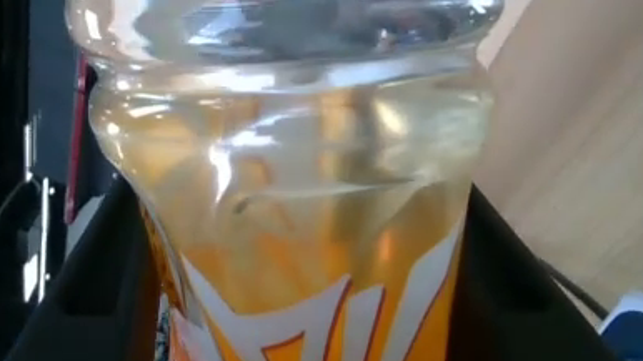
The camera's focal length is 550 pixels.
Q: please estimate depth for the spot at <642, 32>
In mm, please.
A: 341 mm
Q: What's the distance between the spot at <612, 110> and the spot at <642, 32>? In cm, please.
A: 4.7 cm
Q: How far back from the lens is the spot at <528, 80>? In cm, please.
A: 44.0 cm
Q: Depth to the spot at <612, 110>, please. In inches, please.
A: 13.7 in
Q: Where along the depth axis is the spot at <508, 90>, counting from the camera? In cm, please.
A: 46.7 cm
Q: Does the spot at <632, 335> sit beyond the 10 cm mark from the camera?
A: yes
